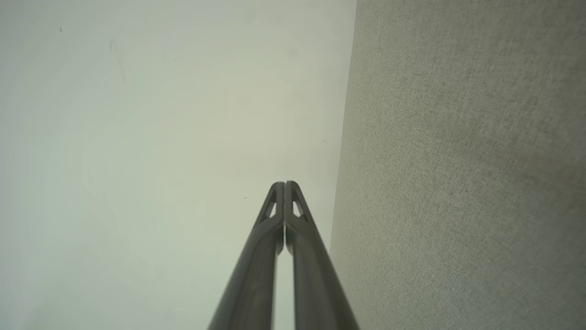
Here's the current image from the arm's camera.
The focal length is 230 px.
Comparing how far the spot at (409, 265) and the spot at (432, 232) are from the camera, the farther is the spot at (409, 265).
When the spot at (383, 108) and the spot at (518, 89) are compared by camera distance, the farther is the spot at (383, 108).
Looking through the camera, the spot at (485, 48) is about 5 inches away.
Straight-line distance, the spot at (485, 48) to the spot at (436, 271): 7 inches.
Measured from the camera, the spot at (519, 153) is 5 inches away.
